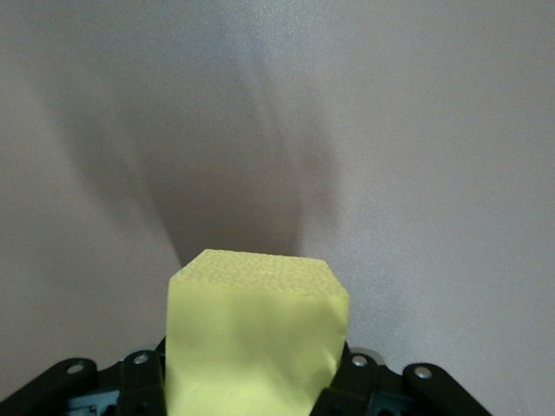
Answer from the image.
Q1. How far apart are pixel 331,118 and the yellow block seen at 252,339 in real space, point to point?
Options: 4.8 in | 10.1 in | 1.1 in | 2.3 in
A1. 4.8 in

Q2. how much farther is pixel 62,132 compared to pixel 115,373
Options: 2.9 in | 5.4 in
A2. 2.9 in

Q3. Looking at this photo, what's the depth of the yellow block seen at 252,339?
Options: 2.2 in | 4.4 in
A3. 4.4 in

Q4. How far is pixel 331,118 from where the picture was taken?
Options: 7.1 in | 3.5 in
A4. 7.1 in

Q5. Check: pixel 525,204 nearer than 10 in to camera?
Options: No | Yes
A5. Yes

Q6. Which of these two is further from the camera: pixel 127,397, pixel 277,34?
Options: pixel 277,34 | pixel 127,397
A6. pixel 277,34

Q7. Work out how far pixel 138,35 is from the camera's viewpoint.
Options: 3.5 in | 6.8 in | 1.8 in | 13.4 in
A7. 6.8 in

